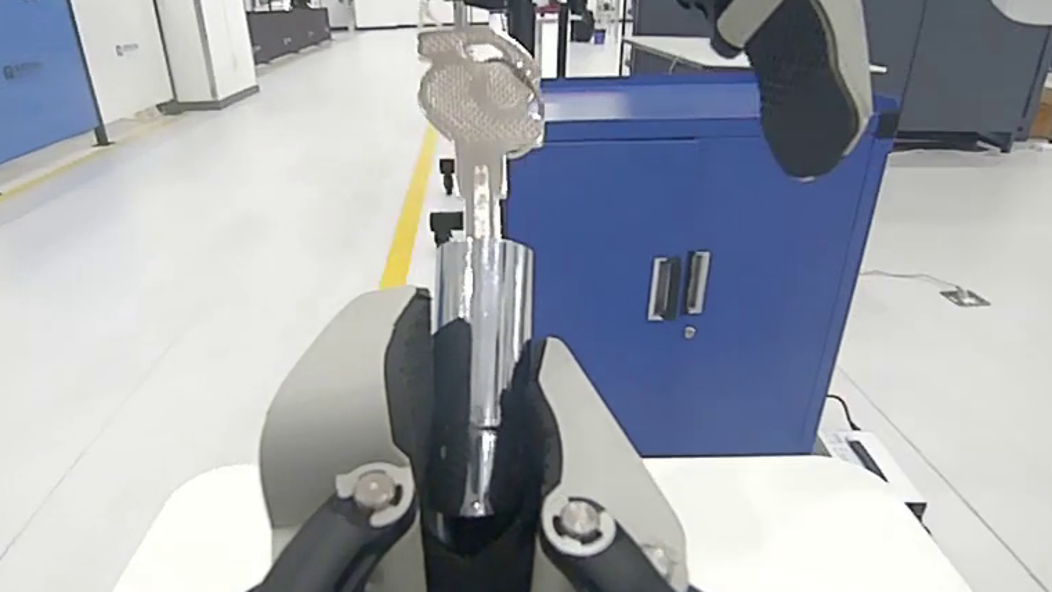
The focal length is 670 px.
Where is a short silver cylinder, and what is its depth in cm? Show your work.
Position in the image: (483, 278)
Edge pixels: (479, 516), (484, 243)
Apparent size = sqrt((484 - 479)**2 + (516 - 243)**2) = 273 px
Real size ~ 4.9 cm
Depth = focal length * real size / apparent size = 670 * 4.9 / 273 = 12.0 cm
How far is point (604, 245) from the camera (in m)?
1.053
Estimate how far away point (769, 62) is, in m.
0.144
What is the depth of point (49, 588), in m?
1.217
